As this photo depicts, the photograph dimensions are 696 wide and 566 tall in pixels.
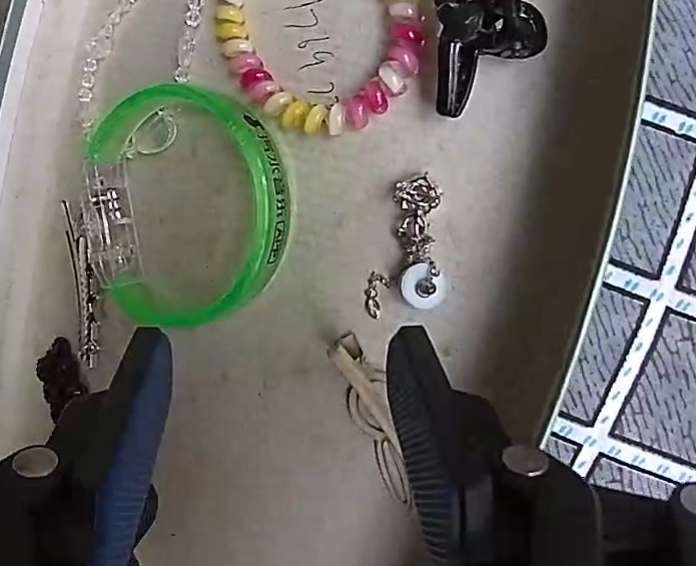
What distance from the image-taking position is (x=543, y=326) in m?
0.16

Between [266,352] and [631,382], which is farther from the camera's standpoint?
[266,352]

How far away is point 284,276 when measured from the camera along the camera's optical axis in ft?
0.61

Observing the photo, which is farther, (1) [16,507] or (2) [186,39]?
(2) [186,39]

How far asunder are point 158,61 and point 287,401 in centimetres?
12.4

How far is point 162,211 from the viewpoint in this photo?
20.2 centimetres

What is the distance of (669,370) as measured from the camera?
15.0cm

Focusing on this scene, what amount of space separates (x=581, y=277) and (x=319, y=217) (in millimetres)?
77

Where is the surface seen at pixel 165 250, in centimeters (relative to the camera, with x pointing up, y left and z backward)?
(1.0, 6.2, -20.3)

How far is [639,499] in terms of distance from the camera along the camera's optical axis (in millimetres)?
82

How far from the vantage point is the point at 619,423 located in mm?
156

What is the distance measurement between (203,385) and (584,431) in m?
0.12

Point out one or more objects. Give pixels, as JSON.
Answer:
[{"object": "wooden clip", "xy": [374, 414]}]

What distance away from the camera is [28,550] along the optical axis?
6.2cm

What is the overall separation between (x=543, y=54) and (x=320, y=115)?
0.06 metres

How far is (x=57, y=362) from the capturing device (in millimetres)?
230

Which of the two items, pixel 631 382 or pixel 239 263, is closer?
pixel 631 382

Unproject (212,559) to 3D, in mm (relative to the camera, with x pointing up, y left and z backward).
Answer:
(-105, 47, -211)
